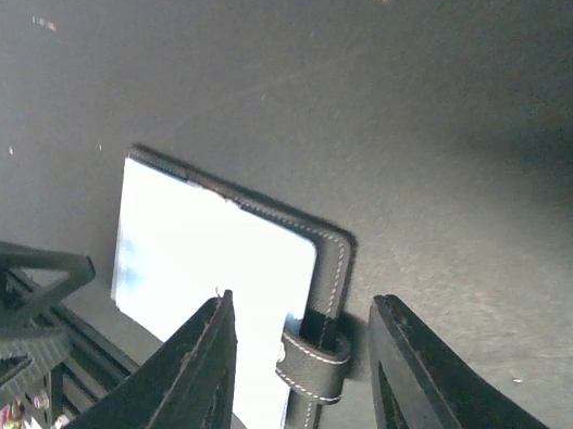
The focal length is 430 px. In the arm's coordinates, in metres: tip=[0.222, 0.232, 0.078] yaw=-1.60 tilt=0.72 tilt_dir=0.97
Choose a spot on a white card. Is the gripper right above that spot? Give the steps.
White card: at (189, 247)
Spot straight below the gripper: (419, 248)
Offset right in the picture: about -0.117 m
Offset up in the picture: about -0.016 m
Picture right, in the arm's axes = (cos(yaw), sin(yaw)) = (cos(-1.60), sin(-1.60)) = (-0.029, -1.000)
Picture up, in the arm's axes = (-sin(yaw), cos(yaw)) = (1.000, -0.029)
Move = offset right * picture right + offset up * picture up = -0.117 * (-0.029, -1.000) + (-0.016) * (1.000, -0.029) = (-0.013, 0.117) m
Target = tip + move = (0.222, 0.232) + (-0.013, 0.117) = (0.209, 0.349) m
Length of the move = sqrt((-0.013)^2 + 0.117^2) = 0.118 m
Lined up (within 0.02 m)? 0.118 >= 0.02, so no
